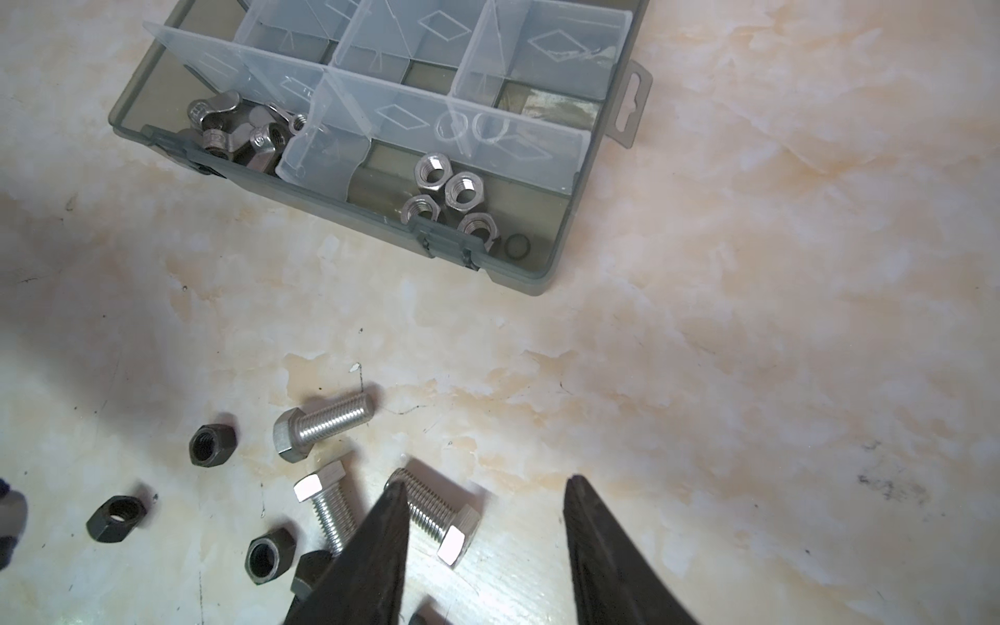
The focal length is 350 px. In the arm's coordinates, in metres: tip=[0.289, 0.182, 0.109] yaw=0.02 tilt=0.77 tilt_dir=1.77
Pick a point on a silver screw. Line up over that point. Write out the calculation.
Silver screw: at (449, 526)
Going straight down, the gripper lands at: (515, 452)
Error right in the picture ≈ -0.031 m
Error up in the picture ≈ -0.029 m
Picture right, in the arm's axes = (cos(yaw), sin(yaw)) = (cos(0.02), sin(0.02)) = (1.000, 0.020)
Picture up, in the arm's axes = (-sin(yaw), cos(yaw)) = (-0.020, 1.000)
Move = error right * picture right + error up * picture up = -0.031 * (1.000, 0.020) + (-0.029) * (-0.020, 1.000) = (-0.030, -0.030) m
Goal = tip + move = (0.289, 0.182) + (-0.030, -0.030) = (0.259, 0.152) m
Distance to move = sqrt((-0.030)^2 + (-0.030)^2) = 0.042 m
Lined up before the move (within 0.02 m)? 0.042 >= 0.02, so no
